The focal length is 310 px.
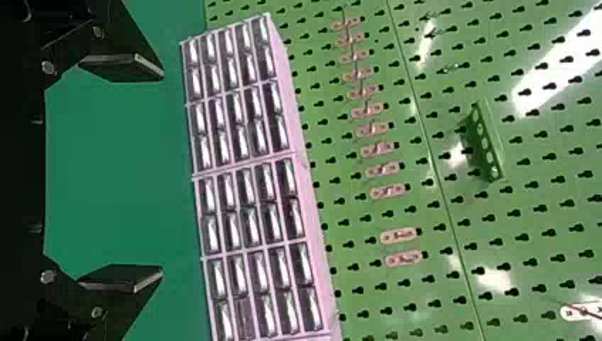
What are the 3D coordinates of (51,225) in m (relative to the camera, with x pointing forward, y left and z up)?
(0.334, 0.276, -0.057)

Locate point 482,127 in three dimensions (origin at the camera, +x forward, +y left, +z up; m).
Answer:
(0.621, -0.366, 0.094)

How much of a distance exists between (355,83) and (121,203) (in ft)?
1.863

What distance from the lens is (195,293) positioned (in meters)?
0.556

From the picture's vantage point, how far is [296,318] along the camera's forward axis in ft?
1.754

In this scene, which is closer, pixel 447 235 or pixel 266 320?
pixel 266 320

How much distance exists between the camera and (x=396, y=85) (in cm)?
72.9

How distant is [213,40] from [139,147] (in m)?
0.317

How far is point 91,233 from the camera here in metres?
0.379

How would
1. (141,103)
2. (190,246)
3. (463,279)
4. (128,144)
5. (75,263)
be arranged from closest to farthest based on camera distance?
(75,263) → (128,144) → (141,103) → (190,246) → (463,279)

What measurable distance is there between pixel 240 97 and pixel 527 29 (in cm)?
66.9

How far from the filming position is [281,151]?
0.601m

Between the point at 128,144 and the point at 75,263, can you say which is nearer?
the point at 75,263

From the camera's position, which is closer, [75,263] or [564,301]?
[75,263]

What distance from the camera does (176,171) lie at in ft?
1.926

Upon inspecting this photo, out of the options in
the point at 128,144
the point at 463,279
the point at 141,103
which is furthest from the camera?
the point at 463,279

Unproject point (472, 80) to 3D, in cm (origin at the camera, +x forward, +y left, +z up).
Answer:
(69.2, -38.6, 21.2)

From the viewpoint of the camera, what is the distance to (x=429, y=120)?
697 mm

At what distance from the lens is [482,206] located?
25.19 inches

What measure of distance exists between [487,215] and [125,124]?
0.702 meters

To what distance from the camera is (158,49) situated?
0.614m

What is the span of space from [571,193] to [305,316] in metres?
0.577

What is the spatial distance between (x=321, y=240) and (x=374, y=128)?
28.7cm
